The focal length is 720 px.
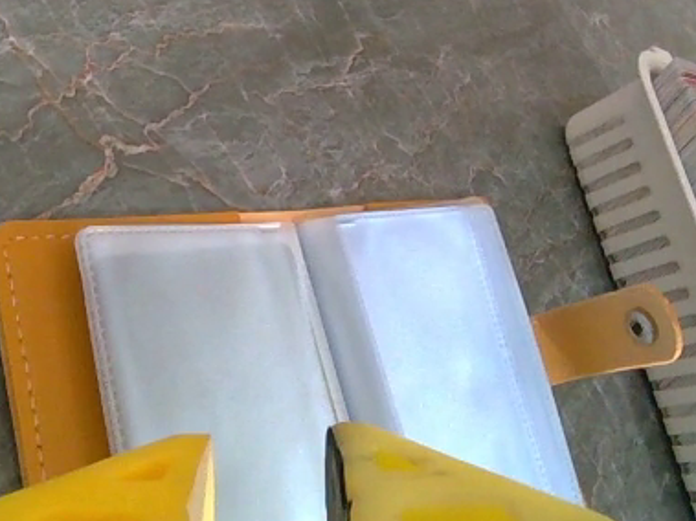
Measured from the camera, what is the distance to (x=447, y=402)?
18.7 cm

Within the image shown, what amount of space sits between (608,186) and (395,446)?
230 mm

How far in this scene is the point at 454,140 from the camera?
0.813 ft

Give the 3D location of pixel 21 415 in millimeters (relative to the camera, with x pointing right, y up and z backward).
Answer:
(-55, -26, -118)

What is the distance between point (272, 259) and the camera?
16.1 centimetres

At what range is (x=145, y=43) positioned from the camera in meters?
0.165

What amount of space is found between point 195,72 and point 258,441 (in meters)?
0.089

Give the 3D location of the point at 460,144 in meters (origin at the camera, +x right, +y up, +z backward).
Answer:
(0.038, 0.040, -0.249)

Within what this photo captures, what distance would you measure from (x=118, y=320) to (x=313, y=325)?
0.049 metres

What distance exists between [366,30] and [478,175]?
62 millimetres

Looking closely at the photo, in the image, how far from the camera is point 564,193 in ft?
0.955

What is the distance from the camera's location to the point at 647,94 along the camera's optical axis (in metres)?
0.273

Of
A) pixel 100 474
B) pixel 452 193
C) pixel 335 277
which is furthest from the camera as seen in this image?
pixel 452 193

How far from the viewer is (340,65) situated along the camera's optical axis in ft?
0.710

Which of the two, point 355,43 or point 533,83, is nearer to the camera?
point 355,43

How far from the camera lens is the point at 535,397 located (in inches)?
8.36

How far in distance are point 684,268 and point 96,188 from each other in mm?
209

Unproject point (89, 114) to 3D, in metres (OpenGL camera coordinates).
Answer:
(-0.056, 0.031, -0.148)

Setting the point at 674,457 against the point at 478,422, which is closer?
the point at 478,422

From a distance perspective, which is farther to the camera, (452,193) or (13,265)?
(452,193)

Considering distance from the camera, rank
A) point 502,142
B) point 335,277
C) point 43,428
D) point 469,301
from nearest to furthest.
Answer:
point 43,428 < point 335,277 < point 469,301 < point 502,142

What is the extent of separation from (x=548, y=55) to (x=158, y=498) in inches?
11.67

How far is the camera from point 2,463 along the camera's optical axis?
0.385ft
